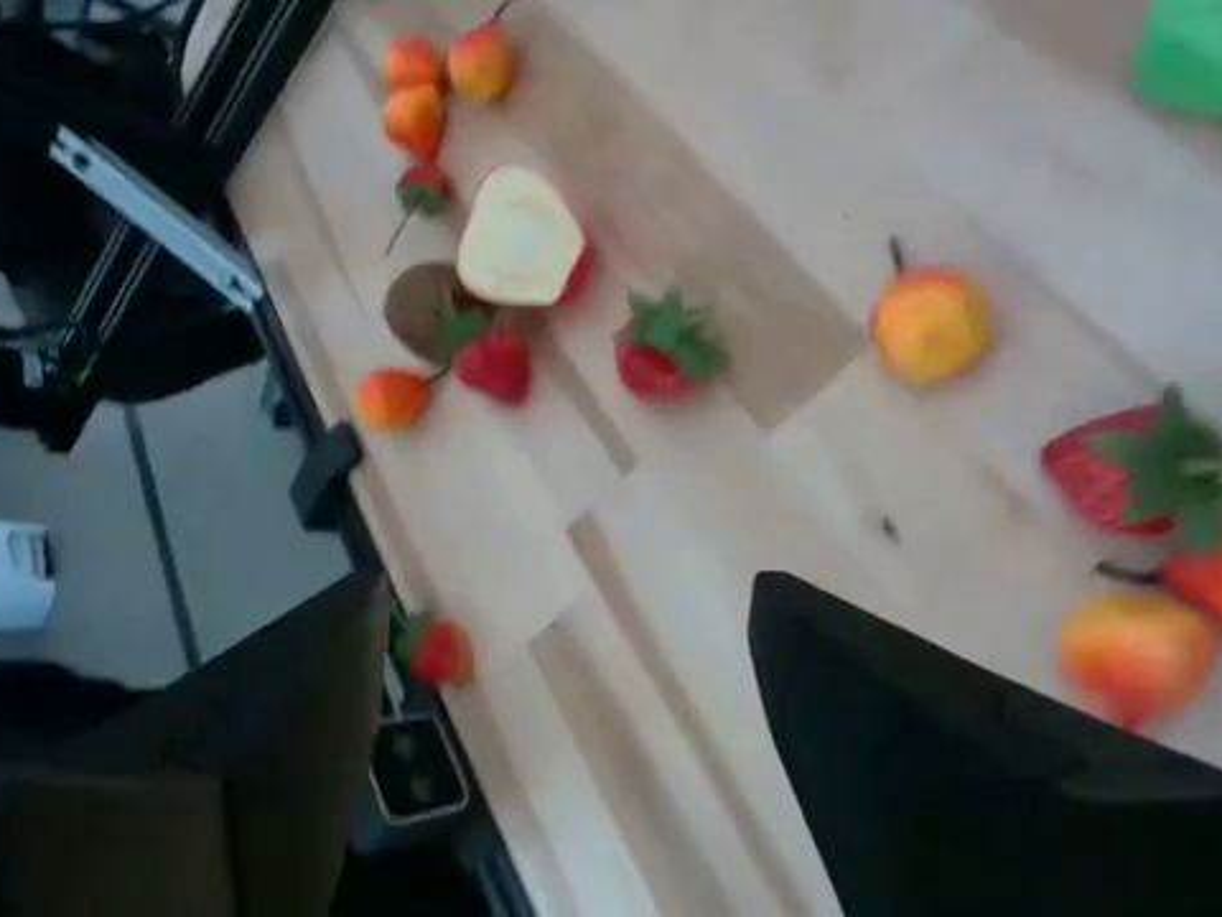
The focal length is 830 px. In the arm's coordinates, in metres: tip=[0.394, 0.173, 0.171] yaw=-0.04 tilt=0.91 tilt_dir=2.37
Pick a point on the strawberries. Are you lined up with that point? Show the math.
Strawberries: pixel (1144, 472)
Where the gripper would land if it went straight down: (965, 613)
Gap right in the image ≈ 0.048 m
Gap up in the image ≈ 0.032 m
Image right, in the arm's axes = (cos(yaw), sin(yaw)) = (cos(-0.04), sin(-0.04)) = (0.999, -0.040)
Image up, in the arm's axes = (-sin(yaw), cos(yaw)) = (0.040, 0.999)
Move = gap right × image right + gap up × image up = 0.048 × (0.999, -0.040) + 0.032 × (0.040, 0.999) = (0.049, 0.030) m
Target = tip + move = (0.394, 0.173) + (0.049, 0.030) = (0.443, 0.203) m
Distance to move = √(0.049² + 0.030²) = 0.057 m
Lined up (within 0.02 m)? 0.057 ≥ 0.02, so no
